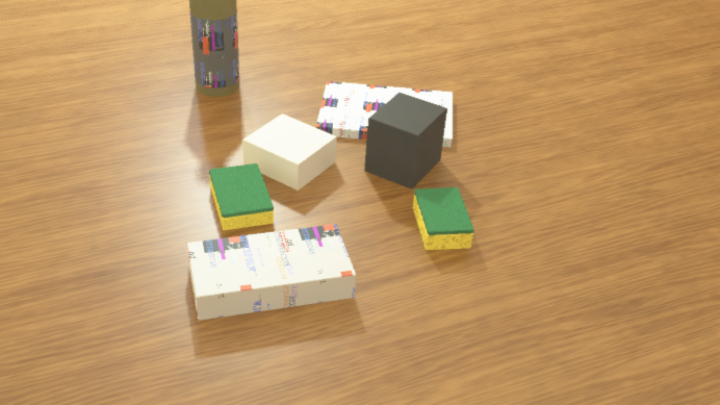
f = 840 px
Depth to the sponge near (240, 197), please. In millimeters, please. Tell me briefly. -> Estimated at 1045 millimetres.
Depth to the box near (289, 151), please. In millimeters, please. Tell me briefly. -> Estimated at 1103 millimetres.
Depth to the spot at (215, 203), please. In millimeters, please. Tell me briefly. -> Estimated at 1064 millimetres.
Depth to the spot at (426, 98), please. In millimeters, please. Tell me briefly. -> Estimated at 1288 millimetres.
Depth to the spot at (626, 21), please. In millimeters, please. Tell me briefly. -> Estimated at 1579 millimetres.
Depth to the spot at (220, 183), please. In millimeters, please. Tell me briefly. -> Estimated at 1065 millimetres.
